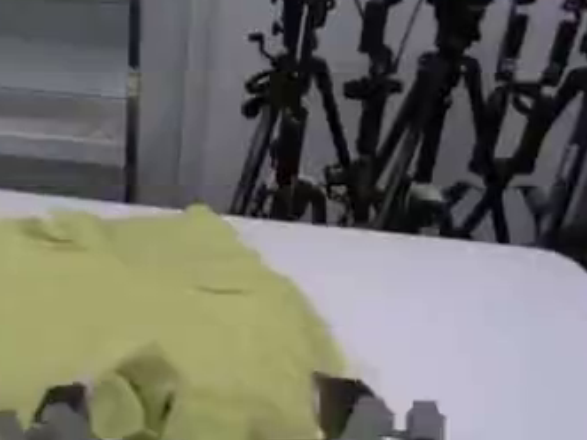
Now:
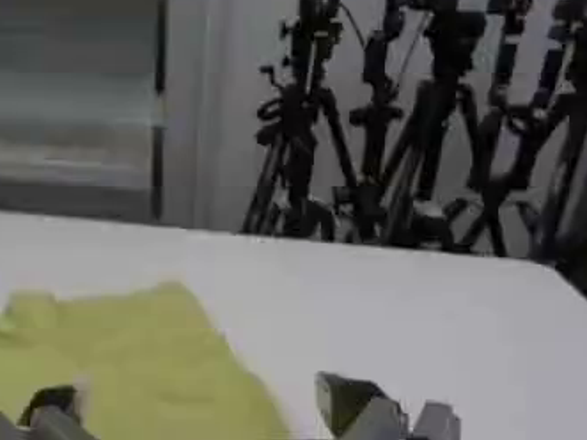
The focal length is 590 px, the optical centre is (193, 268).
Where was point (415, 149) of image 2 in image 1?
[414, 127]
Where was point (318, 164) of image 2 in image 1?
[309, 140]
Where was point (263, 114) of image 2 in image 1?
[252, 86]
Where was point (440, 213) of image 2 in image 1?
[439, 197]
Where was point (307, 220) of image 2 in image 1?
[297, 202]
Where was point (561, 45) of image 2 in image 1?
[575, 15]
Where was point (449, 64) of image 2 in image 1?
[455, 34]
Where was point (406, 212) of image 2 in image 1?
[404, 194]
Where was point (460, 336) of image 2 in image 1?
[461, 342]
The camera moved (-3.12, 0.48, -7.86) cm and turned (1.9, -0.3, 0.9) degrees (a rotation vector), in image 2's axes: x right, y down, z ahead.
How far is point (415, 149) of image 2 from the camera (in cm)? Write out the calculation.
Match in image 1: (414, 127)
Lens distortion: small
With the camera's turn undone = (414, 127) rotated by (-1.9, 0.3, -0.9) degrees = (414, 144)
Shift in y = 144 - 149 = -5 px, too small to triangulate
Depth: about 114.7 cm
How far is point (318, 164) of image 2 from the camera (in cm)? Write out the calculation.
Match in image 1: (309, 140)
Lens distortion: small
With the camera's turn undone = (309, 140) rotated by (-1.9, 0.3, -0.9) degrees = (310, 158)
Shift in x = 310 - 318 = -8 px, too small to triangulate
Depth: about 152.5 cm
